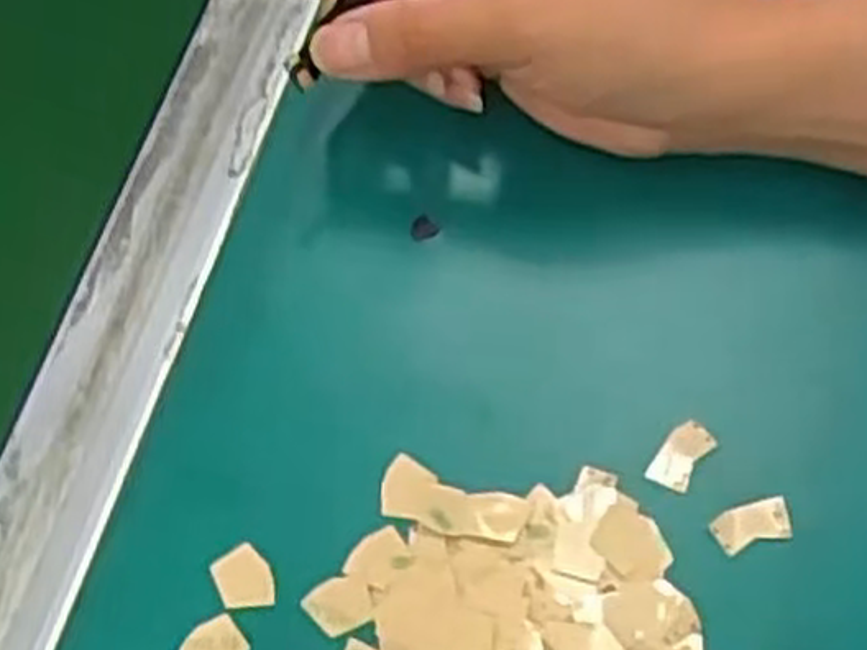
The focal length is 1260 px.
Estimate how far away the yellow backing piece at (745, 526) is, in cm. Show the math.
Edges: (712, 537), (789, 513)
Physical size ≈ 2.1 cm
Apparent size = √((789 − 712)² + (537 − 513)²) = 81 px
Distance from the camera = focal length × physical size ÷ apparent size = 1260 × 2.1 ÷ 81 = 32.7 cm
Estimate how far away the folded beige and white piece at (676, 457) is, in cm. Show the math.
Edges: (701, 424), (659, 485)
Physical size ≈ 2.0 cm
Apparent size = √((701 − 659)² + (485 − 424)²) = 74 px
Distance from the camera = focal length × physical size ÷ apparent size = 1260 × 2.0 ÷ 74 = 34.1 cm
